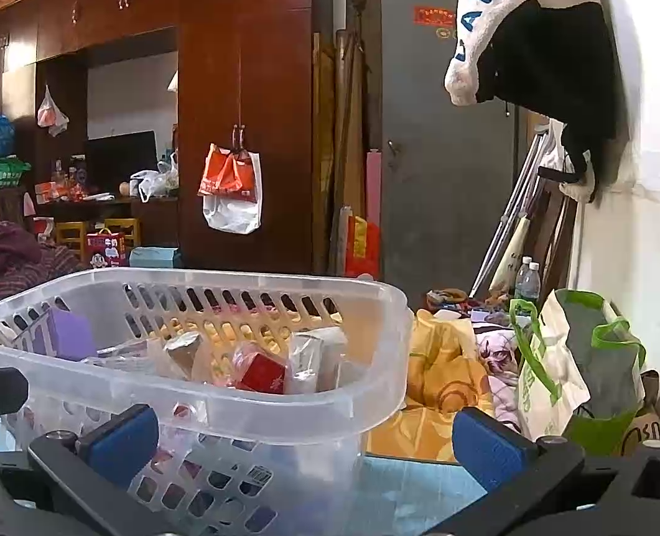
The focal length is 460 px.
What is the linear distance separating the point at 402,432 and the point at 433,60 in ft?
7.193

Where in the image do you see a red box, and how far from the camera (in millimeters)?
(260, 370), 289 millimeters

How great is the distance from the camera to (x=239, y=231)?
7.905ft

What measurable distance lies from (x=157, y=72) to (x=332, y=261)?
5.765ft

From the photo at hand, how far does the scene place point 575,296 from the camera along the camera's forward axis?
753mm

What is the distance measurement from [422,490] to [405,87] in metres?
2.482

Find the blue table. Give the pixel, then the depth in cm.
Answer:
(412, 482), 30.1 cm

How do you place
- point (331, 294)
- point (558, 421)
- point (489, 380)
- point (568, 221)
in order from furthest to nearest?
point (568, 221)
point (489, 380)
point (558, 421)
point (331, 294)

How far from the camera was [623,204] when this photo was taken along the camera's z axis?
1.008 m

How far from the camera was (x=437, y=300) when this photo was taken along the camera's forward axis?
64.54 inches

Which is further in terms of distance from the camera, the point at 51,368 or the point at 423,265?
the point at 423,265

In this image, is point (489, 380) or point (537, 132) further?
point (537, 132)

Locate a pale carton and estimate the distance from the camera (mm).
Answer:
[313, 351], 277 mm

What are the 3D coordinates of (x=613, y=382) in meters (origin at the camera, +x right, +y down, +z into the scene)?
(0.434, 0.165, 0.596)

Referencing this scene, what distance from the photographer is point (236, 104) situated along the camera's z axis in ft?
7.660

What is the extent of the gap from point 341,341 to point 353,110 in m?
2.472

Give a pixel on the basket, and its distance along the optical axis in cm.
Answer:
(213, 401), 16.8 cm

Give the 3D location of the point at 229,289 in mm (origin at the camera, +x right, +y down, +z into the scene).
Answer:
(-78, 16, 356)

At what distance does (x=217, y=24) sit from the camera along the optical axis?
2.242 m

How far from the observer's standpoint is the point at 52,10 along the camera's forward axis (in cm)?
238.1

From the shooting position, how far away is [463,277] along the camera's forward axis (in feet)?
8.531
